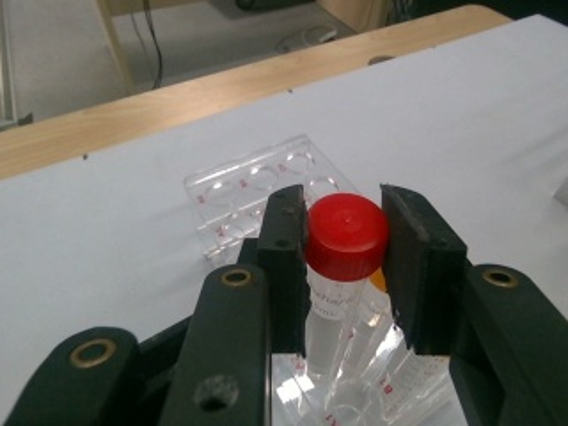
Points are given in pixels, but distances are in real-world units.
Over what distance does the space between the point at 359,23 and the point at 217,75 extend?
5.635 ft

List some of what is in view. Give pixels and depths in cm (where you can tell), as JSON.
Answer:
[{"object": "cap", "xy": [348, 233], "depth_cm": 9.2}, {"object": "clear plastic rack", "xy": [247, 190]}]

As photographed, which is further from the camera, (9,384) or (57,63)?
(57,63)

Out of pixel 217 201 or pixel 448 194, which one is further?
pixel 448 194

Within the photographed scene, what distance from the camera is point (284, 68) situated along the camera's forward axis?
0.460 m

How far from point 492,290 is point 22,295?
271 millimetres

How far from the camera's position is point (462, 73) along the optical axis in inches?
16.29

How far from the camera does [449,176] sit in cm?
31.1

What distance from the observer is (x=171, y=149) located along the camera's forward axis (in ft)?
1.096

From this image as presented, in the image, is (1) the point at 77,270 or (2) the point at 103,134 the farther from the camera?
(2) the point at 103,134

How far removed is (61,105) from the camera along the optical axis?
159.8 cm

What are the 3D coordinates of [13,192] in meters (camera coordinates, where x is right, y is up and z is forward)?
(-0.208, 0.016, 0.303)

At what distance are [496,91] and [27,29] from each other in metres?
2.422

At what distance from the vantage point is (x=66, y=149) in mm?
365

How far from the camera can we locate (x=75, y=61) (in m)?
1.832

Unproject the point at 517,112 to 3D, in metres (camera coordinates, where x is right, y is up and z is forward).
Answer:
(0.231, 0.099, 0.367)

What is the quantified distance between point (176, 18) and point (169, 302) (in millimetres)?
2201

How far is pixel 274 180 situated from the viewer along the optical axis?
212mm
